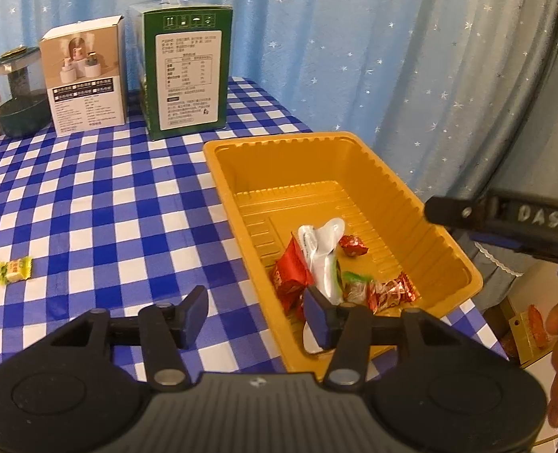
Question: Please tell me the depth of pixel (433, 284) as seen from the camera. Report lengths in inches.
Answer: 11.3 inches

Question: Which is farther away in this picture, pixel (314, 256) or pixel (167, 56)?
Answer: pixel (167, 56)

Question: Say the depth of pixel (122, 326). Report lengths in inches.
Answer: 3.3 inches

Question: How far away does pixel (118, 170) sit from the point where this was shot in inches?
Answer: 13.9 inches

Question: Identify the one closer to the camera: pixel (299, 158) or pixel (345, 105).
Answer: pixel (299, 158)

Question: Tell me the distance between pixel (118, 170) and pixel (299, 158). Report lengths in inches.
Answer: 9.5 inches

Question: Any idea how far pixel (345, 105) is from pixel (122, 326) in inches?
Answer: 34.2 inches

